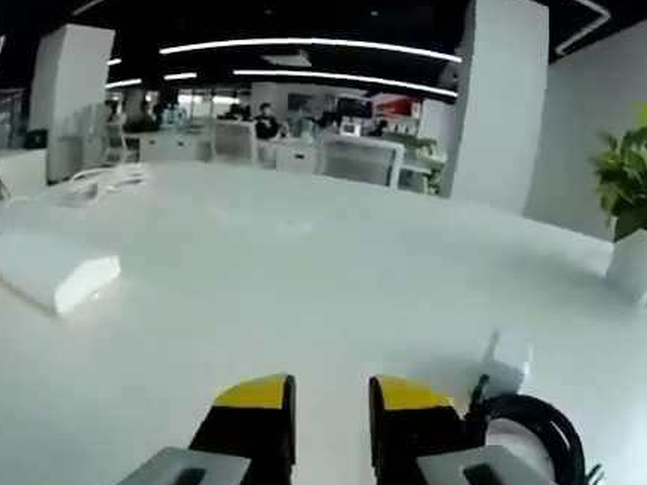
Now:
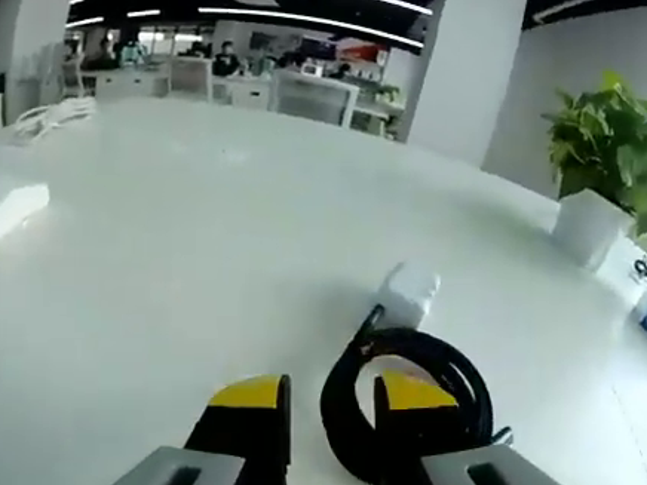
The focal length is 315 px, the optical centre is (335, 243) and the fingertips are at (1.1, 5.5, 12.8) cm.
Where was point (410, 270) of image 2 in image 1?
[506, 338]
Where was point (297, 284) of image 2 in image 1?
[368, 350]
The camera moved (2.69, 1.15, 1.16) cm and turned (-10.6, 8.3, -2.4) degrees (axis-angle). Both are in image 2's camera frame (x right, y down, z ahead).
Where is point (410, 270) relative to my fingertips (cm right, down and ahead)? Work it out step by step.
Match in image 1: (506, 338)
Lens distortion: too large to triangulate
Depth by eye ≈ 20.7 cm
Right of the camera = (x − centre x) × depth ÷ focal length = (410 − 335) × 20.7 ÷ 315 = 4.9 cm
Down from the camera = (y − centre y) × depth ÷ focal length = (270 − 243) × 20.7 ÷ 315 = 1.8 cm
Offset = (right, down, depth) − fingertips = (4.9, 1.8, 20.7) − (1.1, 5.5, 12.8) = (3.8, -3.7, 7.9) cm
Between the fingers? no
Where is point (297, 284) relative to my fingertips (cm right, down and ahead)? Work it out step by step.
Match in image 1: (368, 350)
Lens distortion: too large to triangulate
Depth by eye ≈ 25.5 cm
Right of the camera = (x − centre x) × depth ÷ focal length = (297 − 335) × 25.5 ÷ 315 = -3.1 cm
Down from the camera = (y − centre y) × depth ÷ focal length = (284 − 243) × 25.5 ÷ 315 = 3.3 cm
Offset = (right, down, depth) − fingertips = (-3.1, 3.3, 25.5) − (1.1, 5.5, 12.8) = (-4.2, -2.2, 12.7) cm
Between the fingers? no
